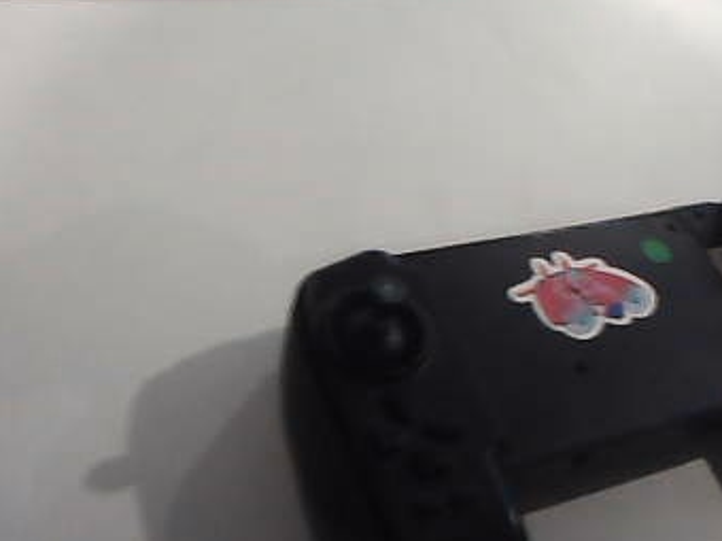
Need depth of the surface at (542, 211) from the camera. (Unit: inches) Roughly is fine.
about 15in
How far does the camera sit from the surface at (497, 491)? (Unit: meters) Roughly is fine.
about 0.25m
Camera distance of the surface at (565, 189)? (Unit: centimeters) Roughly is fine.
about 40cm
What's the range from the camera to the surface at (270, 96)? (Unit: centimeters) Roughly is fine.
about 39cm
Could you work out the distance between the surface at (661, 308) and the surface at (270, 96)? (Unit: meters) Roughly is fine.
about 0.18m
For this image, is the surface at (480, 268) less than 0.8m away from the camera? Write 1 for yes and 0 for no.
1
